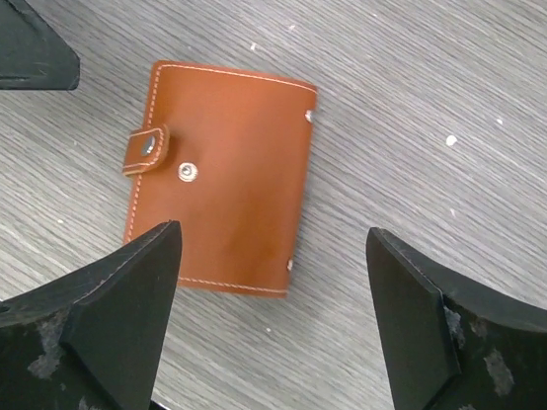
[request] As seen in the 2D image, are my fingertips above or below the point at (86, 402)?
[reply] Above.
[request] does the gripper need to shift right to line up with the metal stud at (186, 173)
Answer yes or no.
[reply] No.
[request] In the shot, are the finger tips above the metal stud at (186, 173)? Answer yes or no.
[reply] No.
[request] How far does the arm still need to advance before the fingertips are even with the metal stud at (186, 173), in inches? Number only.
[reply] 1.9
